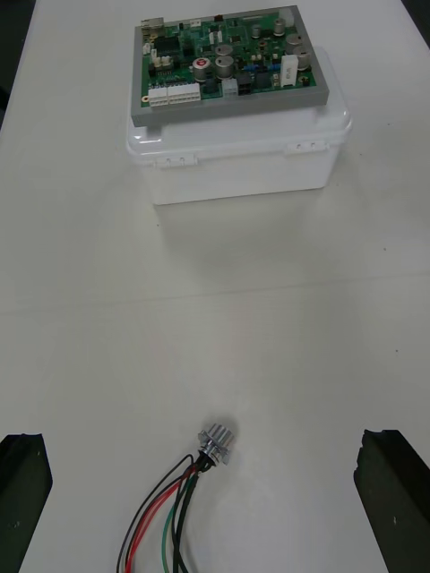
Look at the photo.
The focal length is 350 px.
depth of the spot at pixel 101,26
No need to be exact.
about 71 cm

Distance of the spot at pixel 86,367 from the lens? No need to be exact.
about 39 cm

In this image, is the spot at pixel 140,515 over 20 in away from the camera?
nope

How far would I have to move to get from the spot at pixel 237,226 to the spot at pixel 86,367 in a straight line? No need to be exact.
about 25 cm

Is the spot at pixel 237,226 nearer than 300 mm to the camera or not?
nope

